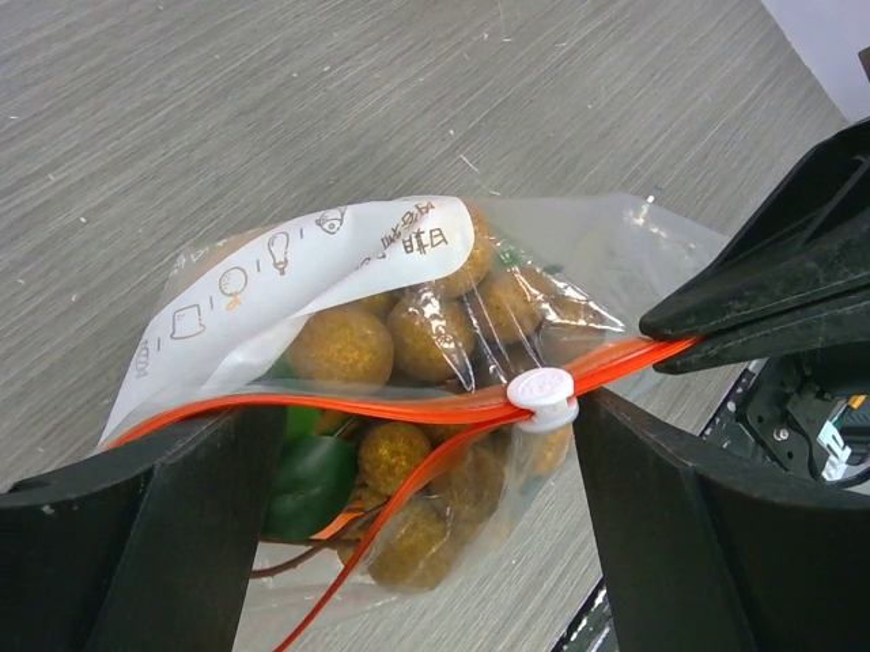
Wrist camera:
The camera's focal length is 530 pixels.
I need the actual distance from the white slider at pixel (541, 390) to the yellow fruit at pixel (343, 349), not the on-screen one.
2.0 inches

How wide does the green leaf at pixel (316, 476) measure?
0.8 inches

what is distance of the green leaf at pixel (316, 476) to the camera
5.4 inches

